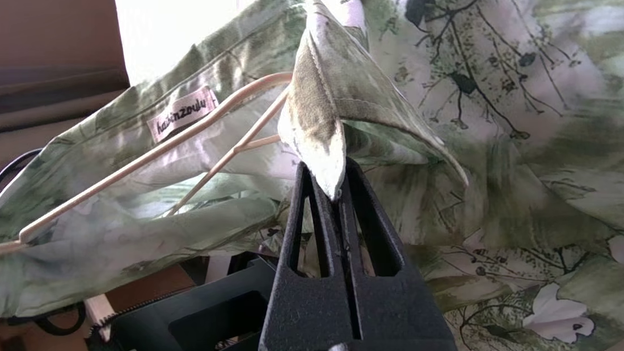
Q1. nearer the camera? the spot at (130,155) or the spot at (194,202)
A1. spot at (130,155)

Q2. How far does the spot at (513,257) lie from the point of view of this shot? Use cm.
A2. 26.2

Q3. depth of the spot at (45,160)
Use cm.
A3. 23.3

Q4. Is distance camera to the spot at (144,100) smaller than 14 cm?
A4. no

